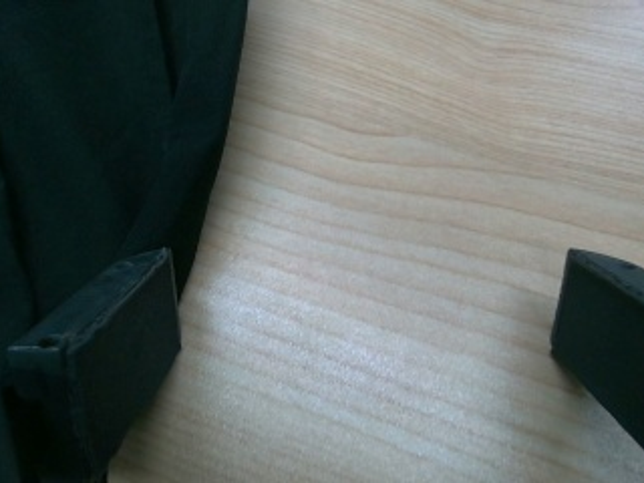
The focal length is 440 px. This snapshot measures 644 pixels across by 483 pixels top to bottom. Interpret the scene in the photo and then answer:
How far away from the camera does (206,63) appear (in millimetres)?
130

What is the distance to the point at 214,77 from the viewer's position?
0.417 ft

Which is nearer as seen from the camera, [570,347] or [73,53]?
[570,347]

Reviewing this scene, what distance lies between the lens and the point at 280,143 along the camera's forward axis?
5.20 inches

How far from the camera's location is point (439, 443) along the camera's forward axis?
0.309 ft

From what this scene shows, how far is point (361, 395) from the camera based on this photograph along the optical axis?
99 millimetres

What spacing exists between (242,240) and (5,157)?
0.067 meters

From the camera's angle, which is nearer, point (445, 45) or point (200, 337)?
point (200, 337)

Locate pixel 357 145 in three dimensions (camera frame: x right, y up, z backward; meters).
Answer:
(0.011, 0.029, -0.131)

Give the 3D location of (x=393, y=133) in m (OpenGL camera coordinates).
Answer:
(0.022, 0.033, -0.133)

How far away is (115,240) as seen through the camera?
105 millimetres

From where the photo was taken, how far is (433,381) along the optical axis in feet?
0.328

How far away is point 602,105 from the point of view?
13.7 cm

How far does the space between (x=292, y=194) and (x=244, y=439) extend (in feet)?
0.211

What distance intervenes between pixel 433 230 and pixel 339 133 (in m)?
0.042
